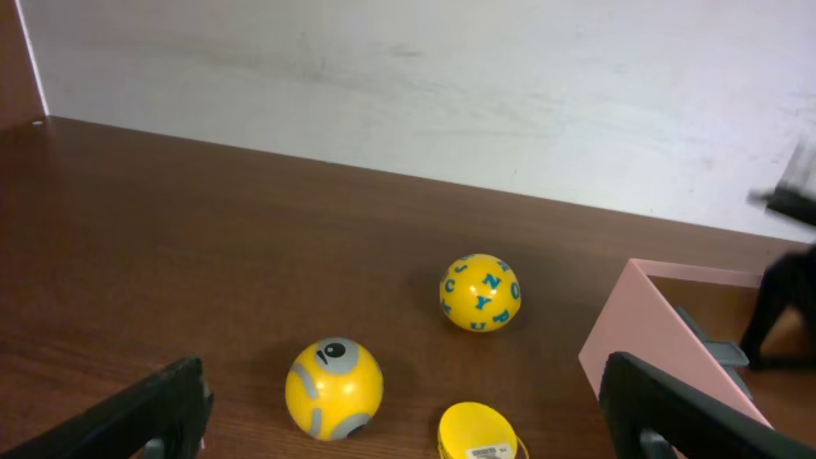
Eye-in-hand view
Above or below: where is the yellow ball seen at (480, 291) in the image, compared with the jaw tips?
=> above
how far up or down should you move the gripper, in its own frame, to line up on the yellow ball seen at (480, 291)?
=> down 11.0 centimetres
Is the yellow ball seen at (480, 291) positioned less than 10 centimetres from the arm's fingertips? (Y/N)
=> N
